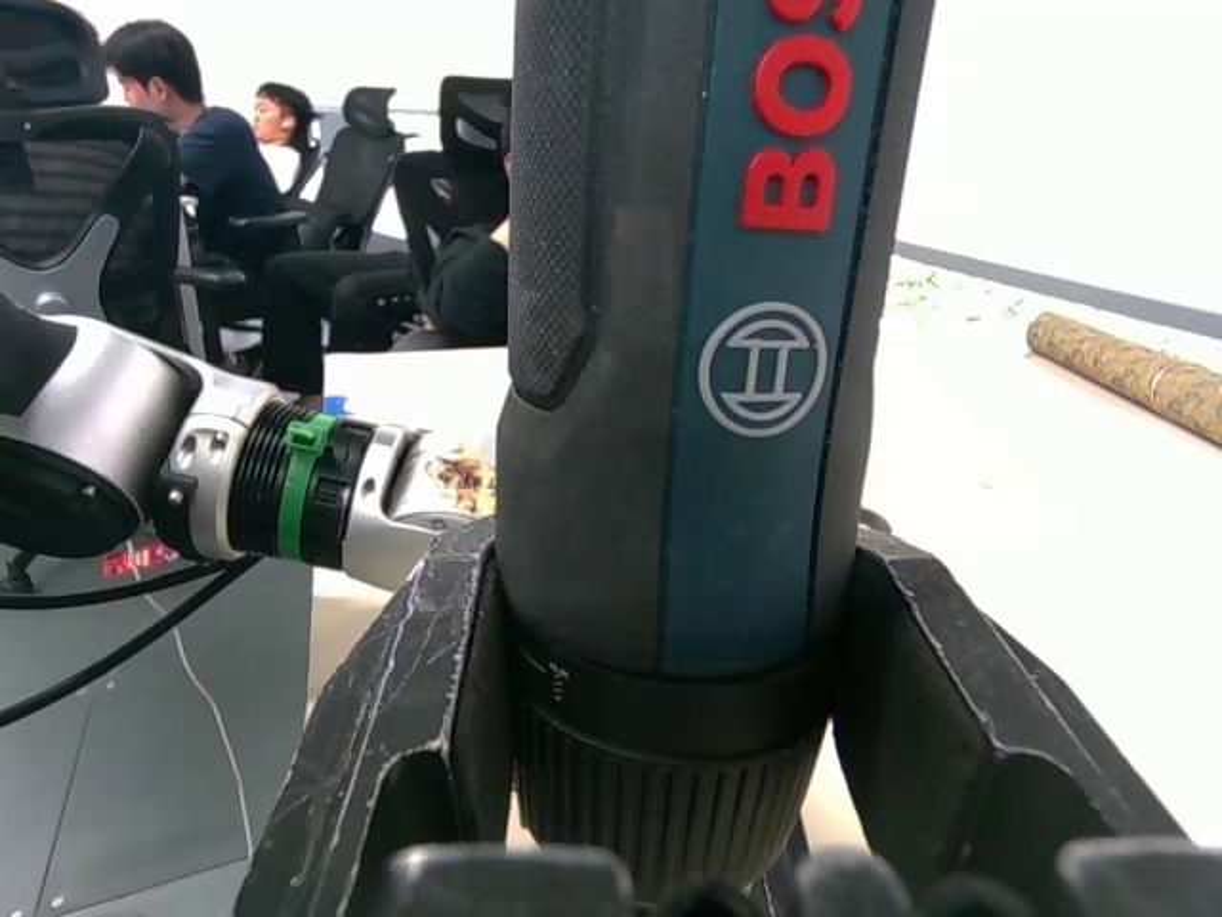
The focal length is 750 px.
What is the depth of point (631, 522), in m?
0.066
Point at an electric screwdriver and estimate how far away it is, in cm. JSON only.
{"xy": [697, 268], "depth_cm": 6.0}
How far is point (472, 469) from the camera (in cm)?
26.7
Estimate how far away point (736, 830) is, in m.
0.079
